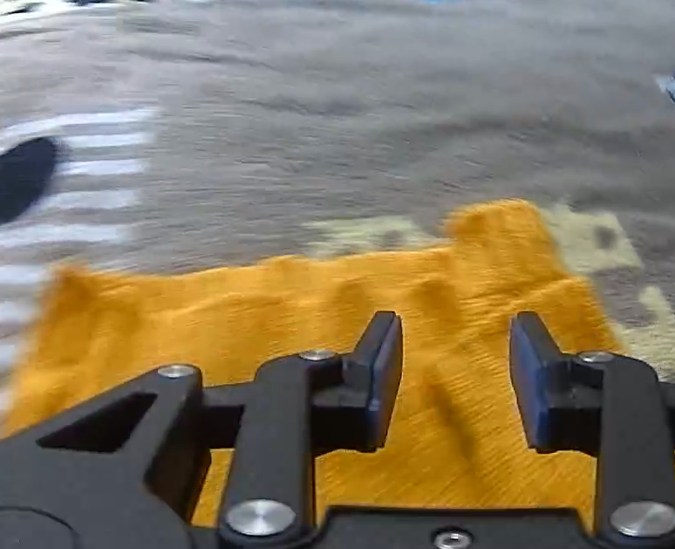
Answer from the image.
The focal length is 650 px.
Does the camera see the spot at pixel (404, 442) from a shorter distance than the cartoon-print blanket at pixel (364, 105)? Return a boolean.
True
Need depth of the spot at pixel (412, 267) from the camera. Reply in plain English.
The depth is 10.0 inches.
what depth is the spot at pixel (134, 188) at
Reply in plain English.
Roughly 11.8 inches from the viewpoint.
Which is farther out, the spot at pixel (43, 485) or the spot at pixel (625, 316)? Reply in plain English.
My answer is the spot at pixel (625, 316).
Tell me how far into the scene the spot at pixel (296, 189) sits, measured from the camera. Reply in plain English.
Roughly 11.7 inches.
How far from the camera would you say the spot at pixel (100, 386) is? Reply in plain English.
8.3 inches or so.
What distance is there between the spot at pixel (43, 485) and the cartoon-print blanket at pixel (364, 105)? Reply in plain English.
That's roughly 11.8 inches.
